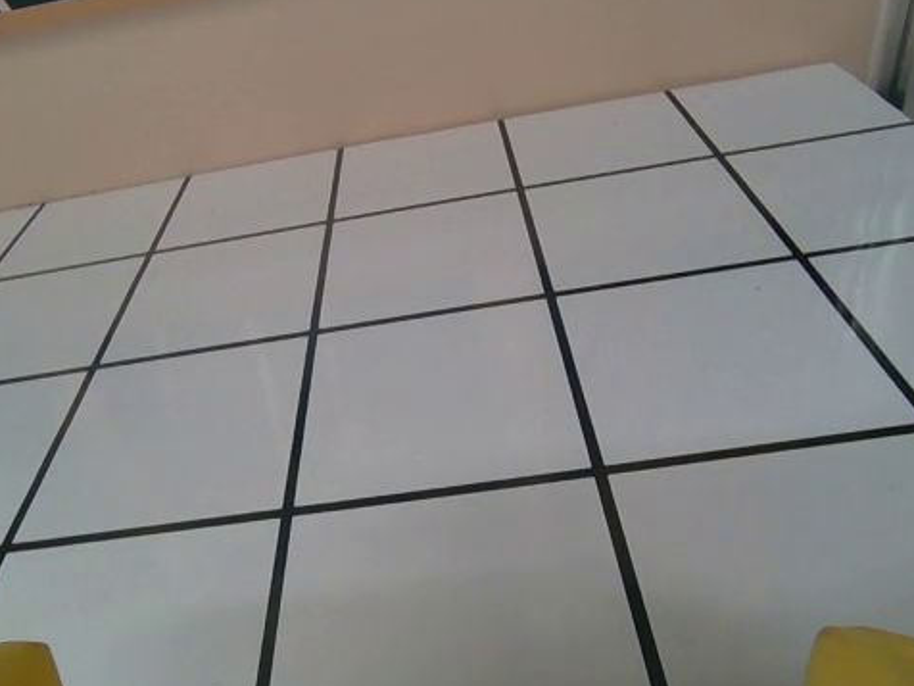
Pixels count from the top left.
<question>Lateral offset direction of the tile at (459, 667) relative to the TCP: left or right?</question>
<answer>right</answer>
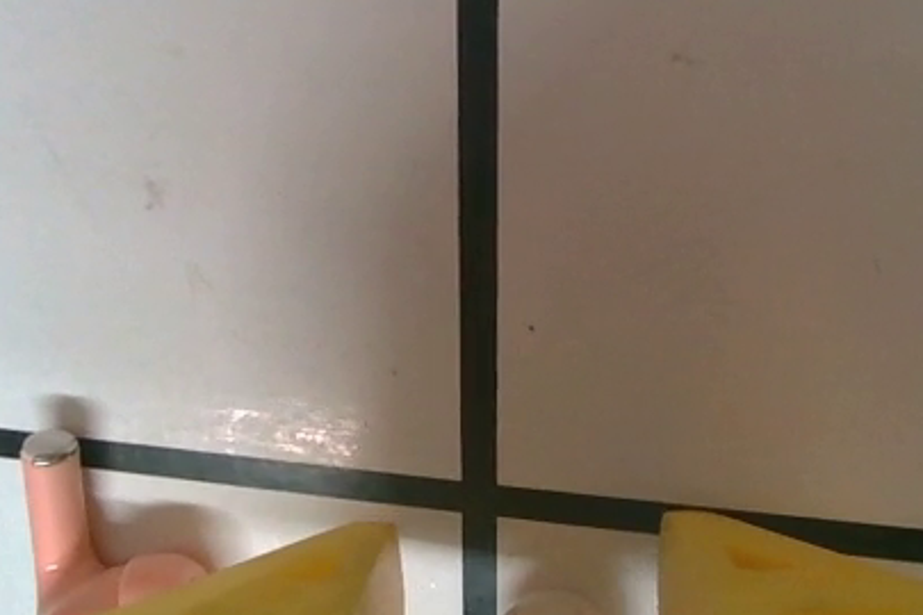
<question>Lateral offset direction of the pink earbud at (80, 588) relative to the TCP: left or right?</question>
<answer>left</answer>
